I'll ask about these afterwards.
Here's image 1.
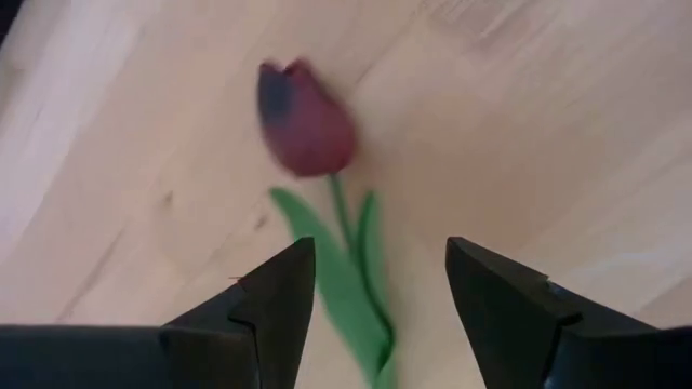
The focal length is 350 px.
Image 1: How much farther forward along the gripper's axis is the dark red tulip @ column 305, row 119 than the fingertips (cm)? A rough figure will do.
3
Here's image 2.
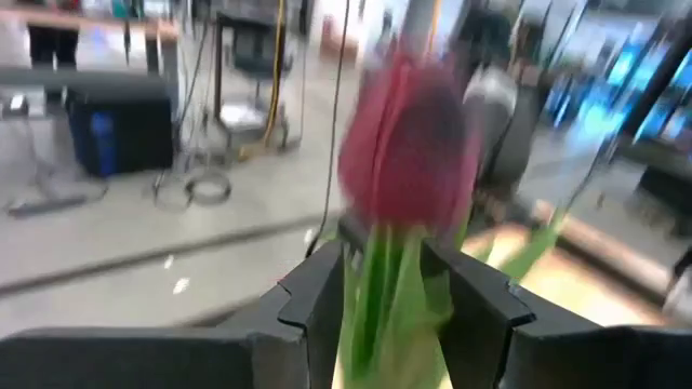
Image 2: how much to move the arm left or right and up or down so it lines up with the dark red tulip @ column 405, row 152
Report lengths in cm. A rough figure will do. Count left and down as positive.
[-1, -3]
